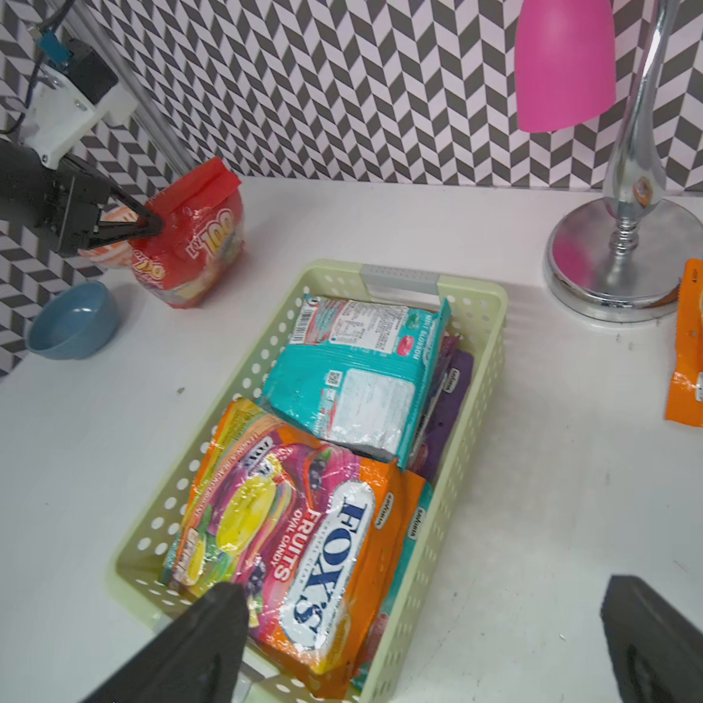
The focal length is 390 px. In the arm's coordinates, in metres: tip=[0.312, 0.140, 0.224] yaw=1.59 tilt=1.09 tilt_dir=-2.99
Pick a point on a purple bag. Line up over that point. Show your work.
Purple bag: pixel (454, 390)
Spot straight below the gripper: (481, 637)
Error right in the picture ≈ -0.005 m
Error up in the picture ≈ 0.179 m
Picture right, in the arm's axes = (cos(yaw), sin(yaw)) = (cos(1.59), sin(1.59)) = (-0.019, 1.000)
Picture up, in the arm's axes = (-sin(yaw), cos(yaw)) = (-1.000, -0.019)
Move = error right * picture right + error up * picture up = -0.005 * (-0.019, 1.000) + 0.179 * (-1.000, -0.019) = (-0.179, -0.008) m
Target = tip + move = (0.312, 0.140) + (-0.179, -0.008) = (0.133, 0.132) m
Length of the move = sqrt((-0.179)^2 + (-0.008)^2) = 0.179 m
Lined up before the move (within 0.02 m)? 0.179 >= 0.02, so no
